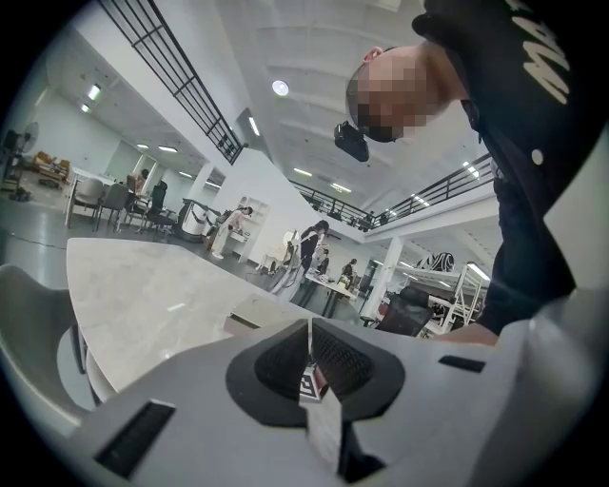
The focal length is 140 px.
Prompt: Guess how far the surface at (208, 199) is from the lens. Round it.
Response: 5.8 meters.

Prompt: Camera distance of the surface at (211, 294)? Round it.
Response: 0.5 meters.

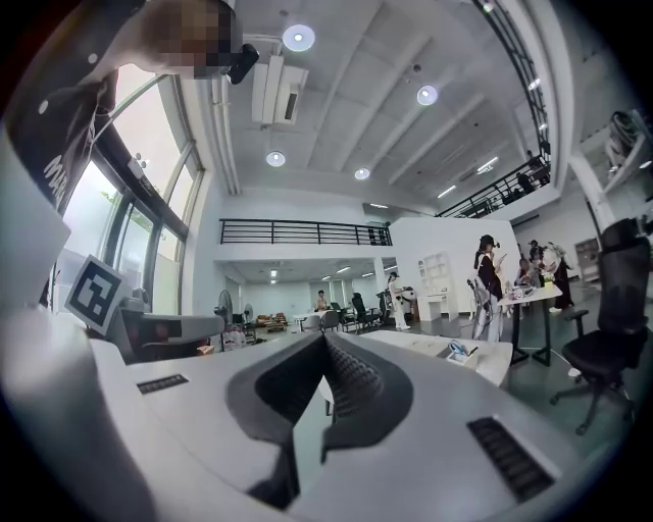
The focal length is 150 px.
Prompt: Guess how far the surface at (217, 217) is from the lens. Round it.
Response: 3.9 meters.

Prompt: Camera distance of the surface at (310, 116)? Round it.
Response: 3.5 meters.

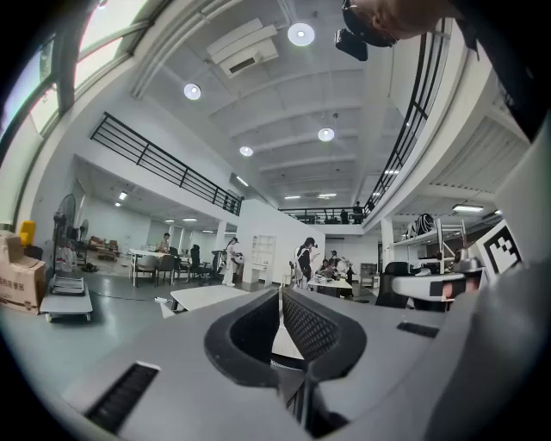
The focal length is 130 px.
Prompt: Guess how far the surface at (219, 165) is from the lens. Round it.
Response: 5.0 meters.

Prompt: Camera distance of the surface at (337, 145)? Round it.
Response: 4.9 meters.

